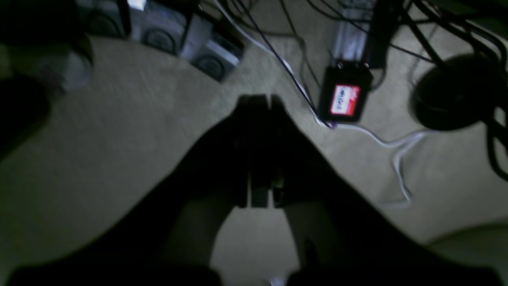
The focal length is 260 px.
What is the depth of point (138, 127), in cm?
75.6
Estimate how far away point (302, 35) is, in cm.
57.3
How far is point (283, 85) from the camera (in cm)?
64.8
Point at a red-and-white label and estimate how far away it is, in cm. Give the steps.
Position in the image: (344, 99)
Edge pixels: (342, 115), (349, 84)
Apparent size = √((349 - 342)² + (115 - 84)²) = 32 px
Physical size ≈ 6.9 cm
Distance from the camera = focal length × physical size / apparent size = 260 × 6.9 / 32 = 56.1 cm
